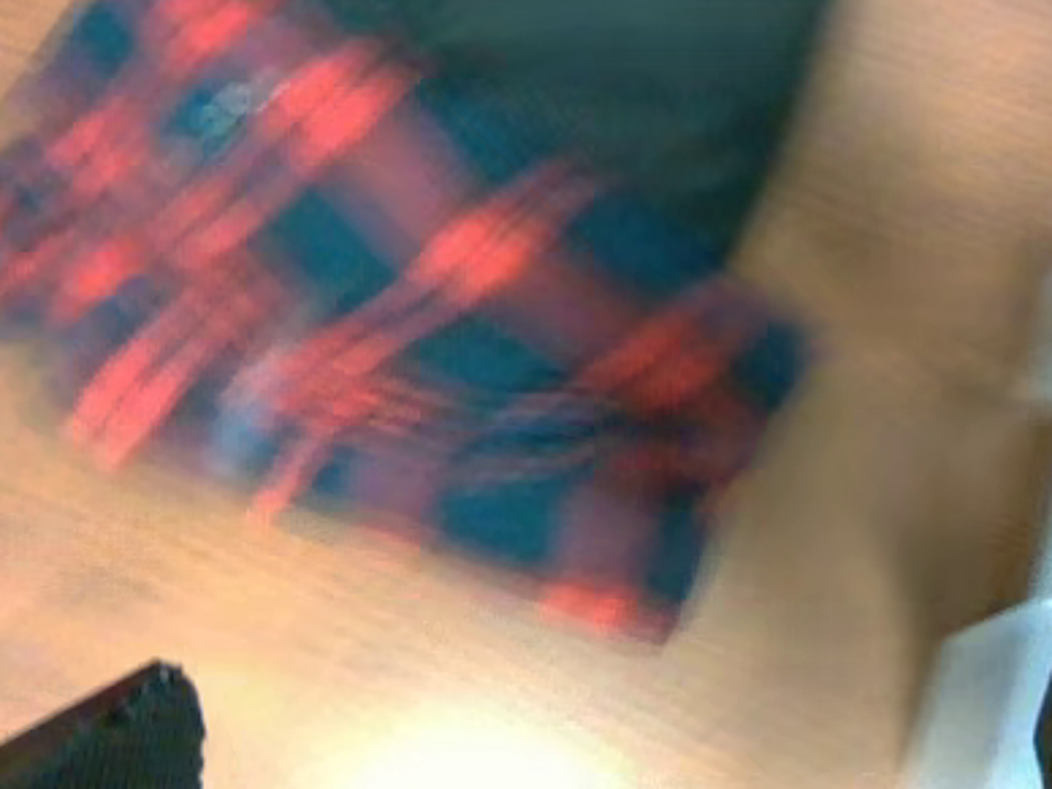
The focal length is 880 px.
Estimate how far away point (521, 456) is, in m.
0.311
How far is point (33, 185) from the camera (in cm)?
34.9
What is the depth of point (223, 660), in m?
0.339
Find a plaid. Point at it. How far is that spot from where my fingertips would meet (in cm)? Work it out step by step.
Where the fingertips would meet: at (591, 705), depth: about 9.5 cm
Plaid: at (351, 299), depth: about 33.0 cm
Ahead = object depth - fingertip depth = 33.0 - 9.5 = 23.5 cm
Right of the fingertips: about -9.3 cm
Down from the fingertips: about -6.9 cm
Straight-line distance = sqrt(ahead^2 + right^2 + down^2) = sqrt(23.5^2 + (-9.3)^2 + (-6.9)^2) = 26.2 cm
